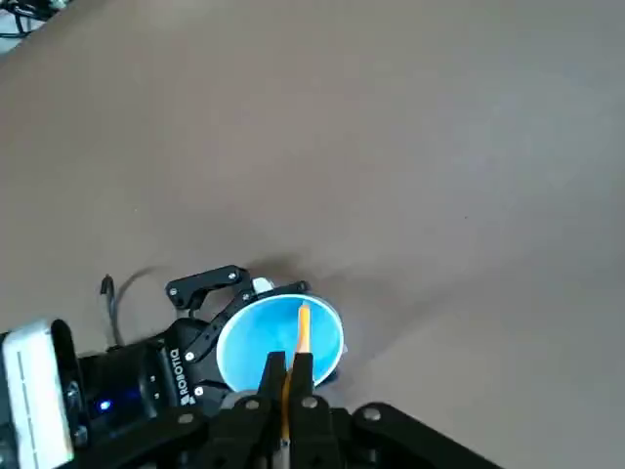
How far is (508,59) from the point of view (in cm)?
30.5

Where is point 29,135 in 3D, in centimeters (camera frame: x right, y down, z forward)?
(-31.5, -11.2, 41.5)

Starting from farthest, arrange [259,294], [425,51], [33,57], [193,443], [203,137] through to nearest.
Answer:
[33,57] → [203,137] → [425,51] → [259,294] → [193,443]

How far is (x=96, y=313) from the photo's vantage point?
1.223 feet

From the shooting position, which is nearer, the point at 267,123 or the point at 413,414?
the point at 413,414

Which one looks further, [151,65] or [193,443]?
[151,65]

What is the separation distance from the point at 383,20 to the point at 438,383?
0.311m

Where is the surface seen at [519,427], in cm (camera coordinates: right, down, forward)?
(15.3, 14.2, 27.9)

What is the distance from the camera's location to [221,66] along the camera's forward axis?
0.366 meters

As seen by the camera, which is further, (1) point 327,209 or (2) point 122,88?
(2) point 122,88

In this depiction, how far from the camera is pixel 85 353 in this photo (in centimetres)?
37.2

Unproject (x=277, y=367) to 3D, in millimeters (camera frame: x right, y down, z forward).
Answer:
(-13, 46, 133)

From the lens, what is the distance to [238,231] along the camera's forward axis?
0.346 metres

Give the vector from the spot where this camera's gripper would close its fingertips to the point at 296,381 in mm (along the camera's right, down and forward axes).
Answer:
(3, -7, -33)

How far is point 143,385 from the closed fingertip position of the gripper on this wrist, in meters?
0.155

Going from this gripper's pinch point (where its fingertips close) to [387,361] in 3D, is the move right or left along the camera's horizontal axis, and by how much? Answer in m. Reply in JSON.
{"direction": "right", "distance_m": 0.068}

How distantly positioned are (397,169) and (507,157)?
0.085 metres

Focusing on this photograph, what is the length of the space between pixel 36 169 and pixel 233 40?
257mm

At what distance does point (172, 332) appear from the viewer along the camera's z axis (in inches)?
11.10

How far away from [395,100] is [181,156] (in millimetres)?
207

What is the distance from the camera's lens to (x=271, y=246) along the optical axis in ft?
1.105

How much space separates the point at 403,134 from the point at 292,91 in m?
0.110

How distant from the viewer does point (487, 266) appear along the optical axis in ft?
0.965

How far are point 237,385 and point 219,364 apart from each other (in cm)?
1.8

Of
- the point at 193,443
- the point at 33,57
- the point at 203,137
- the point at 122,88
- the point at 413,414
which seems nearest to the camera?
the point at 193,443

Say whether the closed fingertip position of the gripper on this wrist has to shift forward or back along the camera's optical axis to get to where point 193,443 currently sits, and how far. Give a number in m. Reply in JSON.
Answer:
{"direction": "back", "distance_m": 0.061}

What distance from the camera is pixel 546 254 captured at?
0.285 meters
